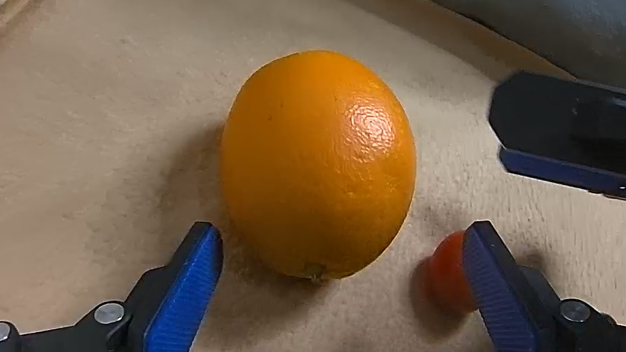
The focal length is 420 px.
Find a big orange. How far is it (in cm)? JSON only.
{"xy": [318, 163], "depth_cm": 10.9}
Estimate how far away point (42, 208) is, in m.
0.109
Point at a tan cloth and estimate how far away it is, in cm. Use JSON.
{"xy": [10, 142], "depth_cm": 11.4}
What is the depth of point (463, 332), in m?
0.150
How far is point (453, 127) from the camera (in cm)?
22.0
